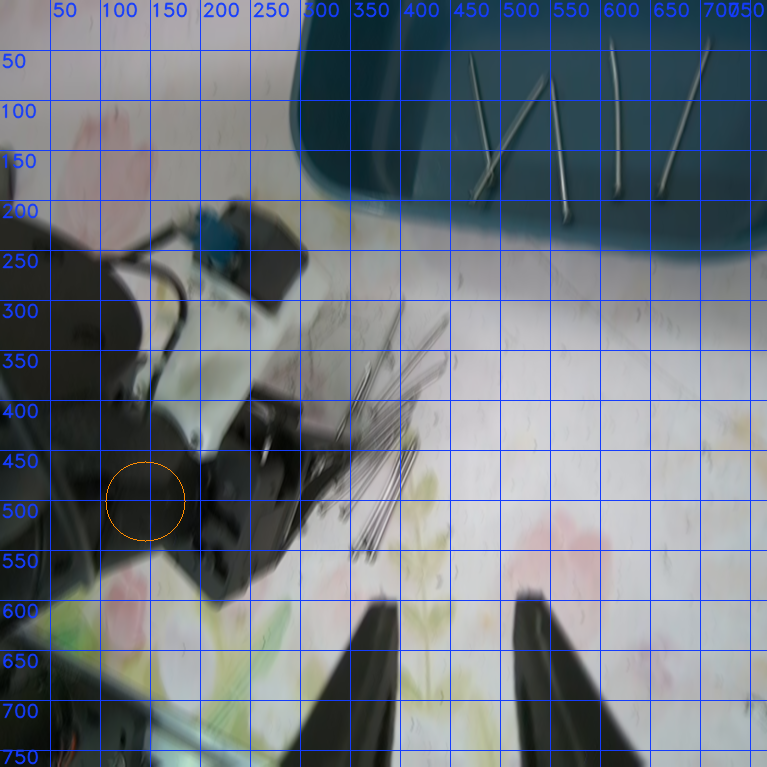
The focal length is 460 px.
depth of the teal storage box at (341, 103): 0.257 m.
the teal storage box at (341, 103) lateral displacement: 0.064 m to the left.
